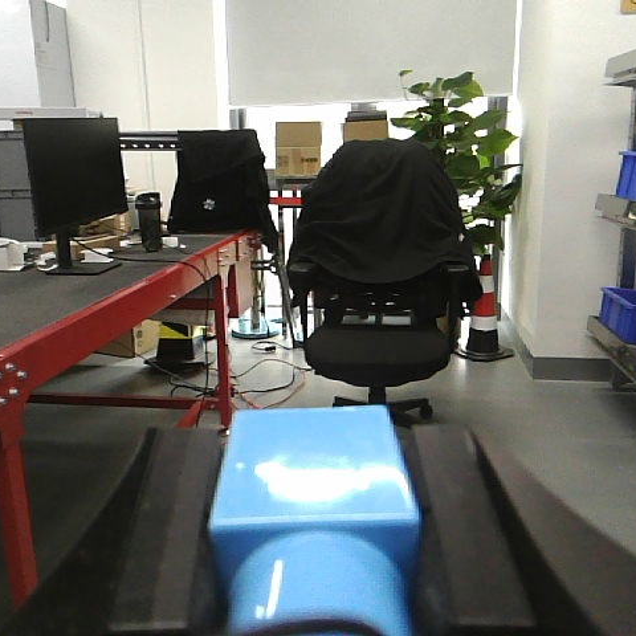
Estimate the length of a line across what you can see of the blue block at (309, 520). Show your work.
Actual size ≈ 2.6 cm
Opposite edges: (210, 520), (419, 520)
Apparent size = 419 - 210 = 209 px
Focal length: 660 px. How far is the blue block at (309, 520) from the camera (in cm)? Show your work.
Distance = focal length * actual size / apparent size = 660 * 2.6 / 209 = 8.2 cm
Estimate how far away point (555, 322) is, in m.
2.821
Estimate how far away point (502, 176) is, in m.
3.325
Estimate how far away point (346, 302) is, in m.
2.384
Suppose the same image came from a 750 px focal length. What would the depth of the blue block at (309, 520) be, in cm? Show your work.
Distance = focal length * actual size / apparent size = 750 * 2.6 / 209 = 9.3 cm
